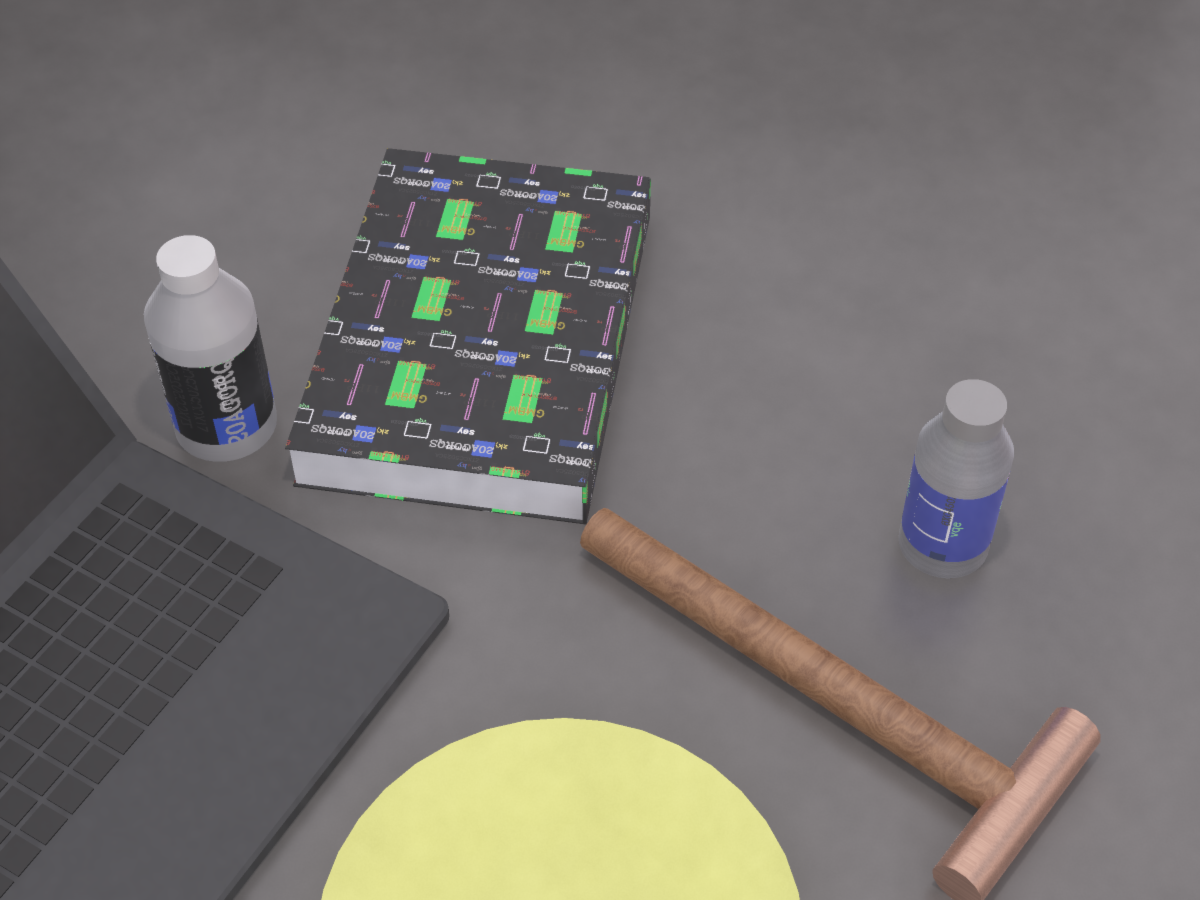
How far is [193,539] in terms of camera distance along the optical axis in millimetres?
1020

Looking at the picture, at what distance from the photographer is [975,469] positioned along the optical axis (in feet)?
3.12

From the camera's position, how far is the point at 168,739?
0.94 metres

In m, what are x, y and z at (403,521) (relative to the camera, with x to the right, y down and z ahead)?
(-0.107, 0.039, 1.043)

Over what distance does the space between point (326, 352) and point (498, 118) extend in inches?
9.94

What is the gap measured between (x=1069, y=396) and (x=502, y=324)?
12.91 inches

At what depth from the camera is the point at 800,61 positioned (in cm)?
128.3

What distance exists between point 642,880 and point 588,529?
19.5cm

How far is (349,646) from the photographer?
3.210 ft

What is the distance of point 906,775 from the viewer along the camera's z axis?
94.5 cm

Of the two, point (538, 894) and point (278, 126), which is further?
point (278, 126)

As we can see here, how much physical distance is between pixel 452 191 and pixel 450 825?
413 mm

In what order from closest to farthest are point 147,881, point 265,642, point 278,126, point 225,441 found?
point 147,881, point 265,642, point 225,441, point 278,126

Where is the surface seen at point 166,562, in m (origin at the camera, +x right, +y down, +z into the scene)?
(-0.229, 0.060, 1.012)

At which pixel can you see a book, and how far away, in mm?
(476, 337), 1082 mm

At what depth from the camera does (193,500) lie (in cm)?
103.7

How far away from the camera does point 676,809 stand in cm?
91.9

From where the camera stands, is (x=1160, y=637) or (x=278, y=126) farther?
(x=278, y=126)

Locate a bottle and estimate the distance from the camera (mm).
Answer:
[957,482], 956 mm
